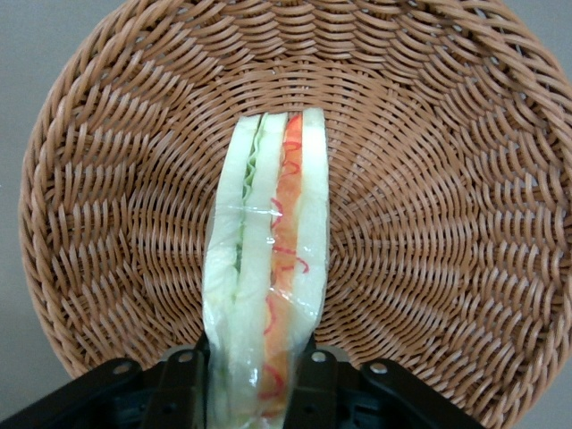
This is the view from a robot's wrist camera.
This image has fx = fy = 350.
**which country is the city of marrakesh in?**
morocco

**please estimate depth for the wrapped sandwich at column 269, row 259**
~13.2 cm

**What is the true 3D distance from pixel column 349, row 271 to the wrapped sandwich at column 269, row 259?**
~9.9 cm

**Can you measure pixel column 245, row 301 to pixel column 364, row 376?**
~4.7 cm

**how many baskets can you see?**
there is one basket.

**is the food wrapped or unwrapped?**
it's wrapped in clear plastic.

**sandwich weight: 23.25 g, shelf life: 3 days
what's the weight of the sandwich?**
the sandwich weighs 23.25 g.

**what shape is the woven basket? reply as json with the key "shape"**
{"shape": "round"}

